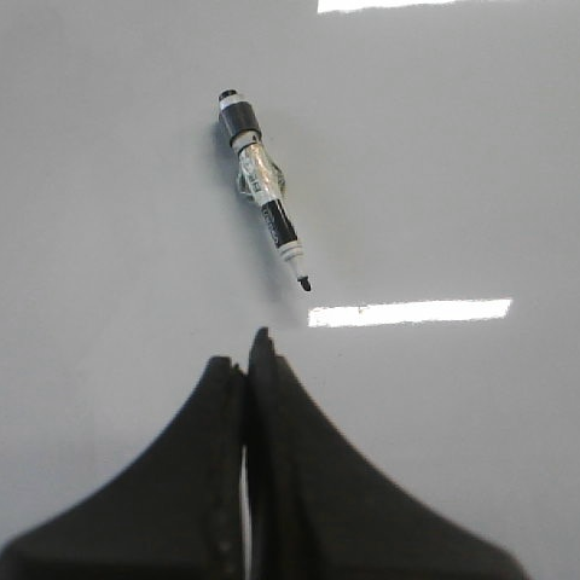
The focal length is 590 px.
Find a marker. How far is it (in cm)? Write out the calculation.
Position in the image: (261, 181)
Opposite edges: (220, 94), (310, 289)
Size in pixels = sqrt((310 - 220)^2 + (289 - 94)^2) = 215 px
True size ≈ 13.7 cm
Distance from the camera = focal length * true size / size in pixels = 590 * 13.7 / 215 = 37.6 cm
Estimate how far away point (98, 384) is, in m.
0.367
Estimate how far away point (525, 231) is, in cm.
37.6
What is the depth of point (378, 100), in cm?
39.6
